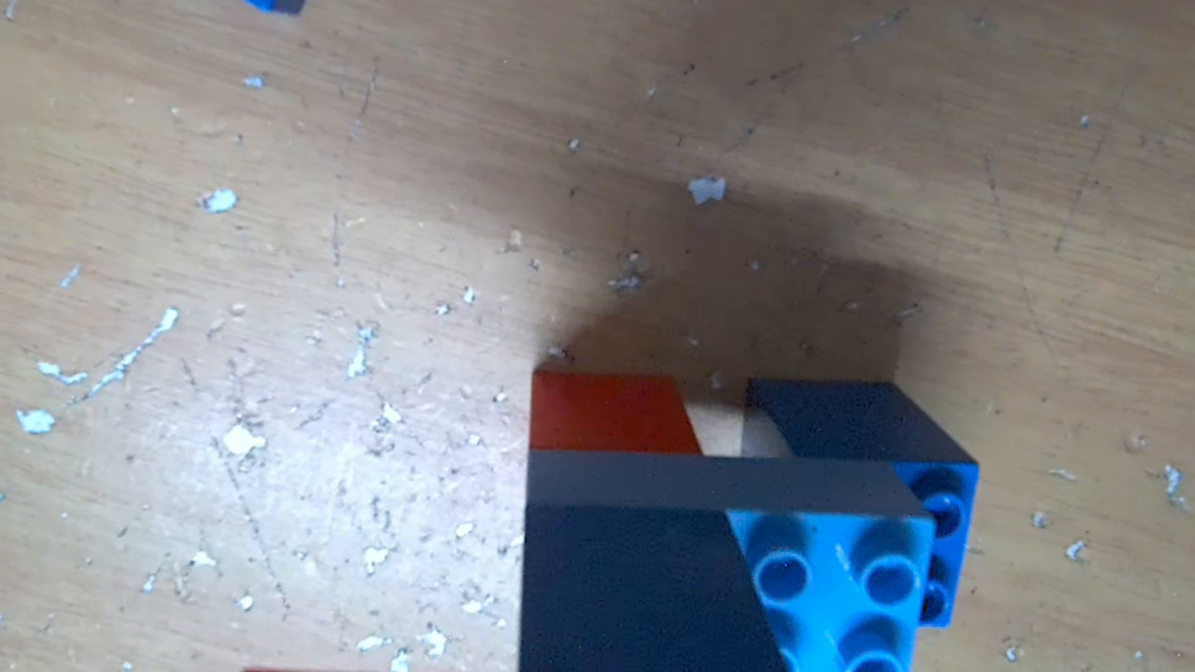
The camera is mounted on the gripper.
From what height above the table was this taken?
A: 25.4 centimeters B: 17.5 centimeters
B: 17.5 centimeters

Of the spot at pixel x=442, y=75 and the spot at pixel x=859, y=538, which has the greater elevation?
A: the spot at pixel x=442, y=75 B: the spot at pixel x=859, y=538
B: the spot at pixel x=859, y=538

